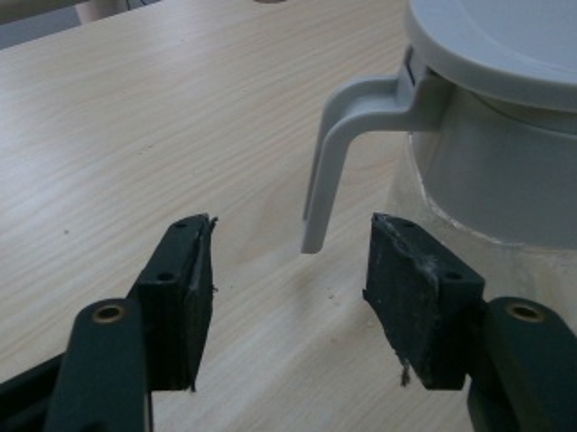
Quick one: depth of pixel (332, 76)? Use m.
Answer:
0.323 meters
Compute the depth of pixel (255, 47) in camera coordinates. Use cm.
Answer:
36.2 centimeters
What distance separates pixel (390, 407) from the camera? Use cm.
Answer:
15.1 centimeters
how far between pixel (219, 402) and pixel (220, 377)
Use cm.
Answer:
1.0 centimeters
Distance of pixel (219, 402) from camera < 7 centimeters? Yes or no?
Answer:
No
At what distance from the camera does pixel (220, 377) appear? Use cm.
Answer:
15.7 centimeters
